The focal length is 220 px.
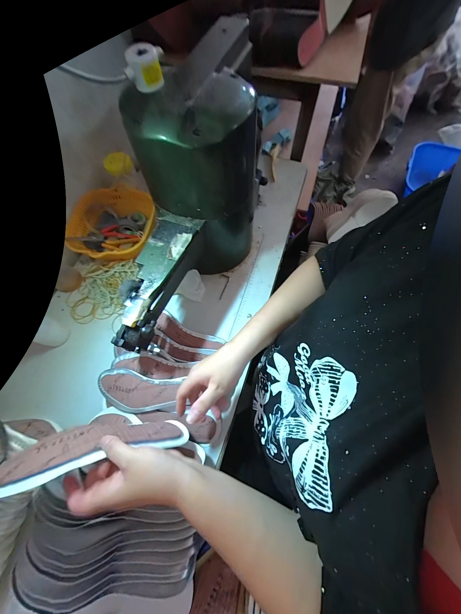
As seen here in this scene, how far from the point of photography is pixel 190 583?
0.32 metres

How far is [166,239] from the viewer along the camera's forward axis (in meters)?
0.38

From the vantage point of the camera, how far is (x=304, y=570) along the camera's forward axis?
239mm

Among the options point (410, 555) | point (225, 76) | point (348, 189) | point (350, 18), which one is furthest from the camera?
point (348, 189)

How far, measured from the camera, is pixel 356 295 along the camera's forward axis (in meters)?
0.21

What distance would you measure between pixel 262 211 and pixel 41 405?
70.7cm

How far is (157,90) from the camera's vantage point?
11.67 inches

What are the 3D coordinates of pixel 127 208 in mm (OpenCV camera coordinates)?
(-288, -275, 603)

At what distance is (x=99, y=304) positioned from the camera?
53.1 centimetres

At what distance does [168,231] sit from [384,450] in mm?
396

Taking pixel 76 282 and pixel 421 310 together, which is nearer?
pixel 421 310

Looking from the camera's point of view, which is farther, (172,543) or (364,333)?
(172,543)

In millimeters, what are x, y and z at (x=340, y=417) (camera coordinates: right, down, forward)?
(96, 96, 188)

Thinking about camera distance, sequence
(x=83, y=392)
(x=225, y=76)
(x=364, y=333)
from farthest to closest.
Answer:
(x=83, y=392)
(x=225, y=76)
(x=364, y=333)

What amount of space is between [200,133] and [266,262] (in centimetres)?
33.8

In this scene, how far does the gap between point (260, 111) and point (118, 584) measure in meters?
1.58

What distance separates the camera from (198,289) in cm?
54.1

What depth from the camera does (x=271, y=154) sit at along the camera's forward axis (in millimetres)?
706

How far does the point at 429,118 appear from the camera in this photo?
1.43m

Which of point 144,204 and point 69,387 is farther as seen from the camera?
point 144,204

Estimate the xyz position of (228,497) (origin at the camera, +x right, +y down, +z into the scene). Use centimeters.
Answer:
(-0.3, 23.1, 26.3)

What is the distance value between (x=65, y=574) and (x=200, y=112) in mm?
647

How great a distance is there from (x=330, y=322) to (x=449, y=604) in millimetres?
173
